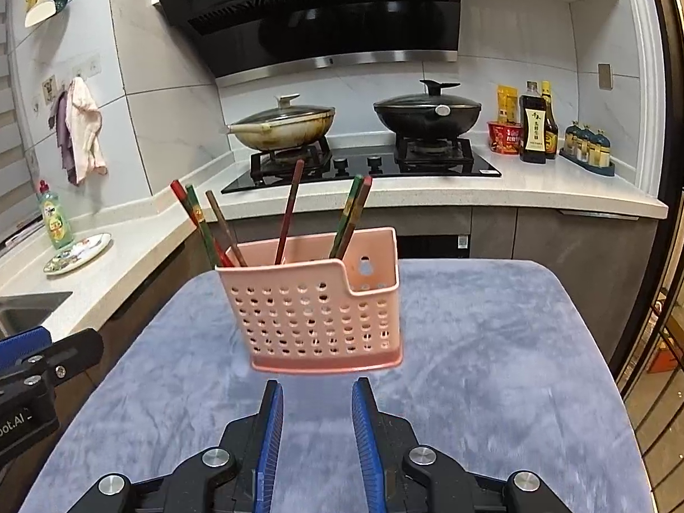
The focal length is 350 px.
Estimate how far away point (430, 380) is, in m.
0.360
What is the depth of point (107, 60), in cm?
61.1
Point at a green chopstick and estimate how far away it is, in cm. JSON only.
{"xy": [359, 180], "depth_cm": 28.1}
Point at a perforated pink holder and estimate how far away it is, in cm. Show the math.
Pixel: (312, 314)
Edges: (234, 313), (398, 296)
Span in the image = √((398 - 234)² + (313 - 296)²) = 165 px
True span ≈ 17.8 cm
Distance = focal length × true span / span in the image = 350 × 17.8 / 165 = 37.8 cm
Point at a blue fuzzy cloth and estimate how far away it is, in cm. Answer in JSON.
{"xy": [502, 380], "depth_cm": 33.6}
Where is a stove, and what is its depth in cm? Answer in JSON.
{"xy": [409, 157], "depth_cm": 92.0}
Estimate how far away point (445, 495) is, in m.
0.064
